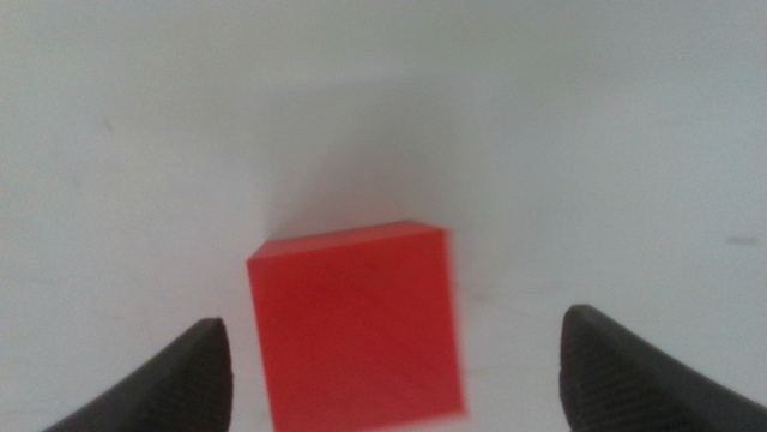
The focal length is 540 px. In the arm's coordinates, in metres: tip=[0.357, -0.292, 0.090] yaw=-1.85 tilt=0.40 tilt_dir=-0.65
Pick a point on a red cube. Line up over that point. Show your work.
Red cube: pixel (355, 324)
Going straight down, the gripper lands at: (387, 324)
Offset right in the image ≈ -0.009 m
Offset up in the image ≈ 0.001 m
Image right, in the arm's axes = (cos(yaw), sin(yaw)) = (cos(-1.85), sin(-1.85)) = (-0.276, -0.961)
Image up, in the arm's axes = (-sin(yaw), cos(yaw)) = (0.961, -0.276)
Move = offset right * image right + offset up * image up = -0.009 * (-0.276, -0.961) + 0.001 * (0.961, -0.276) = (0.003, 0.008) m
Goal = tip + move = (0.357, -0.292) + (0.003, 0.008) = (0.360, -0.284) m
Distance to move = sqrt(0.003^2 + 0.008^2) = 0.009 m
Lined up before moving (within 0.02 m)? 0.009 < 0.02, so yes
